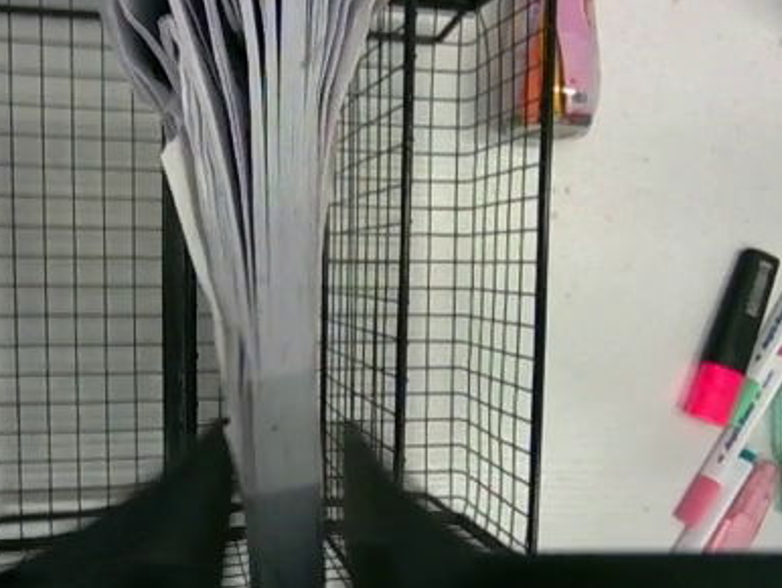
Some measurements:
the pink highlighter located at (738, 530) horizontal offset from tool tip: 26 cm to the right
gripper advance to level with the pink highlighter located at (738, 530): 13 cm
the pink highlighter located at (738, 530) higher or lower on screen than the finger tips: lower
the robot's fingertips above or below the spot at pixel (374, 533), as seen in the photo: above
